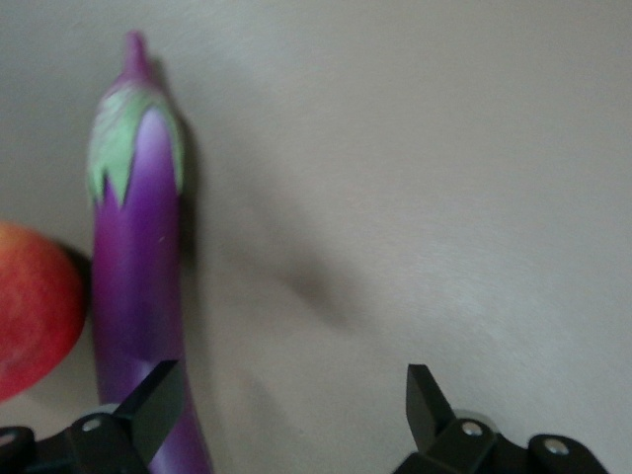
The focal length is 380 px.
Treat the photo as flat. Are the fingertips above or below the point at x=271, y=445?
above

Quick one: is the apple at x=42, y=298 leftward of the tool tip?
yes

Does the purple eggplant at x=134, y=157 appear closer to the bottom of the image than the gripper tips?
no

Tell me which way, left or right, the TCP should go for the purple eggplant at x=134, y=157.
left

